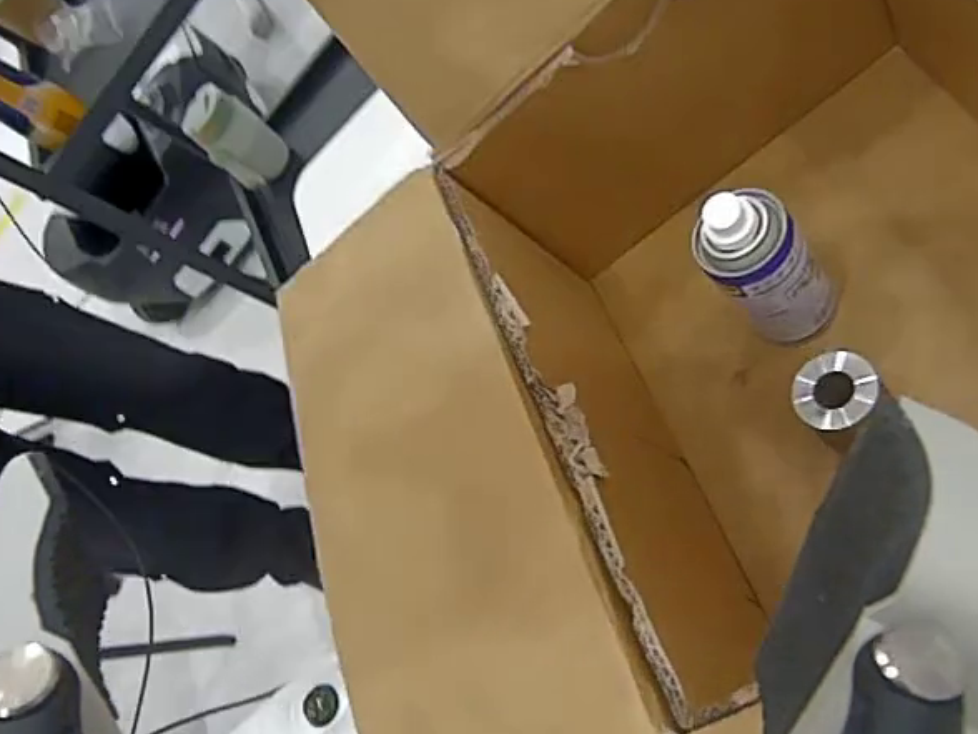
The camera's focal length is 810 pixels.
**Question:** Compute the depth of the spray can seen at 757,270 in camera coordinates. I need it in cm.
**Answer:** Approximately 36.4 centimeters

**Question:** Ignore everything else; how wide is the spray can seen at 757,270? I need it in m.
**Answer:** Approximately 0.043 meters

